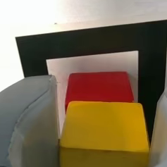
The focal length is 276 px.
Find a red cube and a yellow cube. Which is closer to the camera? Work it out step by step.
Red cube: pixel (99, 87), depth ≈ 17.0 cm
Yellow cube: pixel (103, 140), depth ≈ 12.0 cm
Compare the depths: 12.0 < 17.0
Closer to the camera: yellow cube
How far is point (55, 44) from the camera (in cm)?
18.2
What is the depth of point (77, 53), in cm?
18.4
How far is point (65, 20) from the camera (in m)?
0.173
